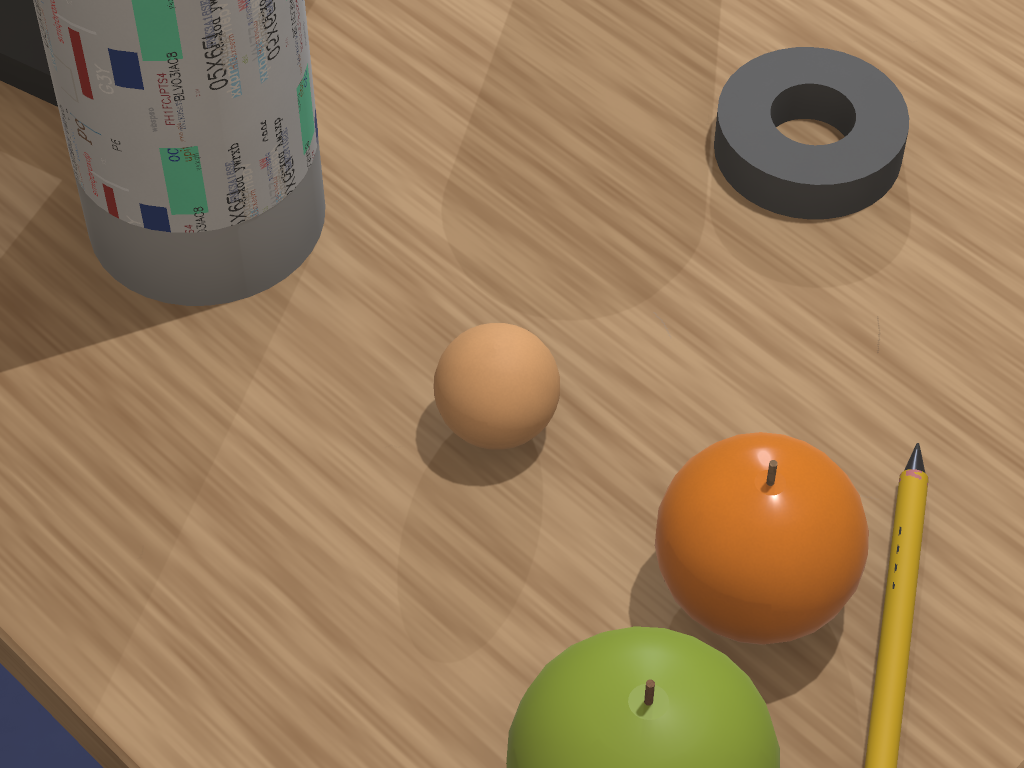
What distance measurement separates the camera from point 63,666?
0.700 m

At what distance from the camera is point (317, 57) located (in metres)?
0.866

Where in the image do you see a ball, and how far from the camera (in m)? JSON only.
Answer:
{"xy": [497, 386], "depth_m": 0.720}

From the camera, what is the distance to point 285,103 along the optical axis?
73.7 centimetres

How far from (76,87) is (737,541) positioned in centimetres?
26.1

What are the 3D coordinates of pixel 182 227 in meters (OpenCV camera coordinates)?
(-0.113, -0.054, 0.756)

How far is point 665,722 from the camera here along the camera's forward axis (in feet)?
1.988

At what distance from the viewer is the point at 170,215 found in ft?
2.464

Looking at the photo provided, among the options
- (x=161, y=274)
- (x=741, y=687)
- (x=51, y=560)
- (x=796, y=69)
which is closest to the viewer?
(x=741, y=687)

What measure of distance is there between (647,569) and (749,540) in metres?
0.068

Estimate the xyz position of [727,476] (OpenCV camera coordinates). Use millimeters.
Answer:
(66, 28, 672)

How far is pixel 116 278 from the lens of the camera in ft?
2.612

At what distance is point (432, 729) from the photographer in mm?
687

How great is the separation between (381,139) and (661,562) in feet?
0.770

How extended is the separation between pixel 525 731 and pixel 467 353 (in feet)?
0.493

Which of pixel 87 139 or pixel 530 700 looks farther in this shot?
pixel 87 139

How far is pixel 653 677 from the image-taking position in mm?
615

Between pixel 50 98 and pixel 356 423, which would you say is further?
pixel 50 98
